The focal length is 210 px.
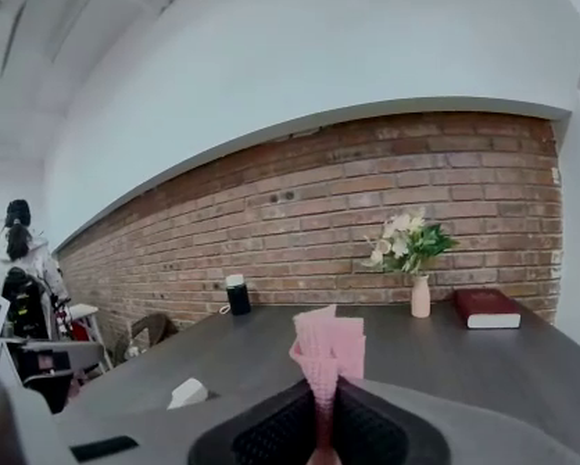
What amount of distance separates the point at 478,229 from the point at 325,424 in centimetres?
78.3

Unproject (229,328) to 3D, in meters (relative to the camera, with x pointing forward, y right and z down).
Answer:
(0.674, -0.218, 0.323)

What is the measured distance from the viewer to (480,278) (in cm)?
53.5

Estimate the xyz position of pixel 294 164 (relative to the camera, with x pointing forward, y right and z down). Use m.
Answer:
(0.818, 0.015, -0.264)

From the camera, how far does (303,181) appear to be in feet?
2.645

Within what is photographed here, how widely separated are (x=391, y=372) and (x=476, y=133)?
805 mm

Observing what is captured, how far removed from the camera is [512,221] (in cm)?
48.8

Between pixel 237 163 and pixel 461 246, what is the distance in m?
0.942

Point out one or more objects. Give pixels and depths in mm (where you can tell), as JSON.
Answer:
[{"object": "handset", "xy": [188, 394], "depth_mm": 287}, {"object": "cloth", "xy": [326, 349]}]

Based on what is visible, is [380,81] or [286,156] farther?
[286,156]

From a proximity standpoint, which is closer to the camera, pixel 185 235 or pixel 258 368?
pixel 258 368

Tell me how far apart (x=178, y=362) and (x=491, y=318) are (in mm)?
842

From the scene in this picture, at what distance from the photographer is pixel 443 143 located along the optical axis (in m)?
0.594

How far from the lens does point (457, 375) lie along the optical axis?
0.834ft

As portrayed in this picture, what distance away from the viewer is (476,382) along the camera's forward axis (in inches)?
8.63

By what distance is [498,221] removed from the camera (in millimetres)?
512

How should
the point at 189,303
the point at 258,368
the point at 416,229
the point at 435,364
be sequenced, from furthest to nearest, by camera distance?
1. the point at 189,303
2. the point at 416,229
3. the point at 258,368
4. the point at 435,364

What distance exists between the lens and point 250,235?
0.913 meters
